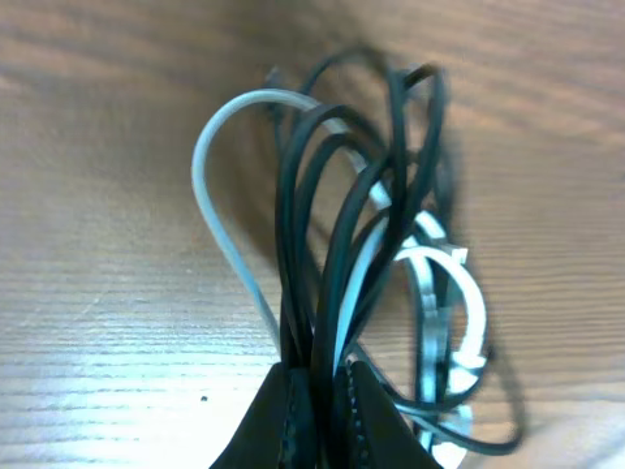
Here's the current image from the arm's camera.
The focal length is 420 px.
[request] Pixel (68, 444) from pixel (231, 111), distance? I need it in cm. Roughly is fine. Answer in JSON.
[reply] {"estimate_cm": 17}
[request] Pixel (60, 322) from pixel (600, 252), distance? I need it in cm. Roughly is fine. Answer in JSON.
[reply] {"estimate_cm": 32}
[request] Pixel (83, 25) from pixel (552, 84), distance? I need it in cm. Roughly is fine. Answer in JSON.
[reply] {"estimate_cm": 27}
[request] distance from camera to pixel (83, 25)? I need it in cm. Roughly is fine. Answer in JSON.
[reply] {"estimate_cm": 20}
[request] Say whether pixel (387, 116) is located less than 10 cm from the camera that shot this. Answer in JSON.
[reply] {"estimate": false}
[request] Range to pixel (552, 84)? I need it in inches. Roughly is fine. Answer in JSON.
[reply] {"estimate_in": 10}
